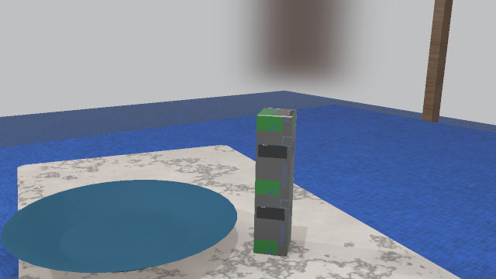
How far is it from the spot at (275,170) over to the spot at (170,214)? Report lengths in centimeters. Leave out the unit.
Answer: 15.4
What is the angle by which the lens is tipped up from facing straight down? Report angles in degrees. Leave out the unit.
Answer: 76
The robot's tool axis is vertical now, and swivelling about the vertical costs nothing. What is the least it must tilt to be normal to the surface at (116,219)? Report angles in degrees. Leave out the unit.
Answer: 0
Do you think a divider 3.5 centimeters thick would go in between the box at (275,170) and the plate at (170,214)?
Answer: No.
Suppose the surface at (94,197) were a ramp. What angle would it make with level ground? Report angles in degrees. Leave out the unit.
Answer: 28
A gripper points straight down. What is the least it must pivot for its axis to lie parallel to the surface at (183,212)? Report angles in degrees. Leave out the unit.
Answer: 70
